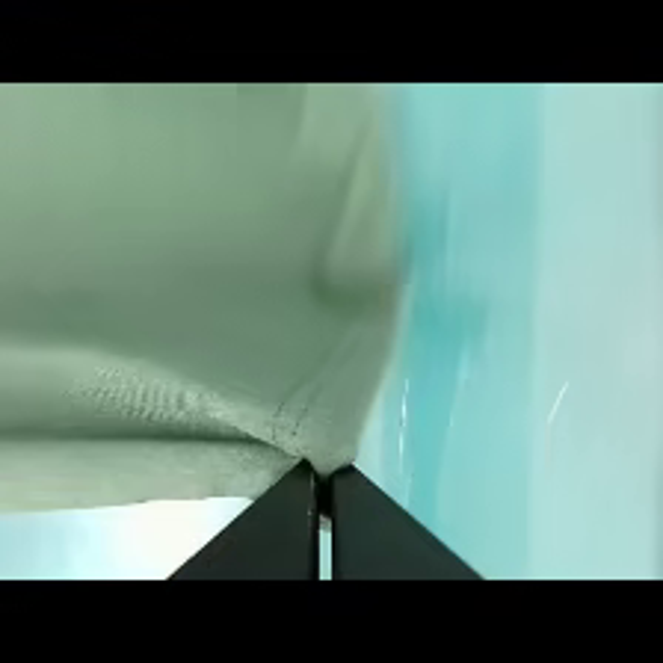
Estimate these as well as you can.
Query: How do pixel (297, 522) and pixel (294, 475) compare, which is closer to the camera?
Result: pixel (297, 522)
Query: Please estimate how far pixel (297, 522) lies from pixel (294, 560). (in centimetres) Write numbers in words.
Result: one centimetre
Query: Need depth of pixel (327, 507) from the camera. (in centimetres) Write numbers in words.
Result: sixteen centimetres
Query: Find the distance between pixel (294, 560) and the camera. (in centimetres) Write numbers in words.
Result: twelve centimetres
